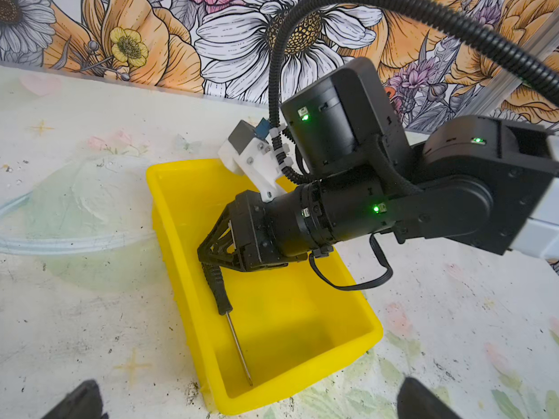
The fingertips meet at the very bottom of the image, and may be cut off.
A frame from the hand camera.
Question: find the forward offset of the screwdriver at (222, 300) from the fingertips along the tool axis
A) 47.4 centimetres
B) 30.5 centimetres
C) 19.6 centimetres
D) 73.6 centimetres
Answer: C

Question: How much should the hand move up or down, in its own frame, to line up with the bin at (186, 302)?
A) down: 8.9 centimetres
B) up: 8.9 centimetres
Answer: A

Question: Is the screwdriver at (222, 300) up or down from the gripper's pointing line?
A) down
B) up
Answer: A

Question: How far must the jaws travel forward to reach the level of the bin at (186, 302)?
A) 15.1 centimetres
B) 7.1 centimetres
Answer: A

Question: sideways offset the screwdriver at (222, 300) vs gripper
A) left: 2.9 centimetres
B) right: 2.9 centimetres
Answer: A

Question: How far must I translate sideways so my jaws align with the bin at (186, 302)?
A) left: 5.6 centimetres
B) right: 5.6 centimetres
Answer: A

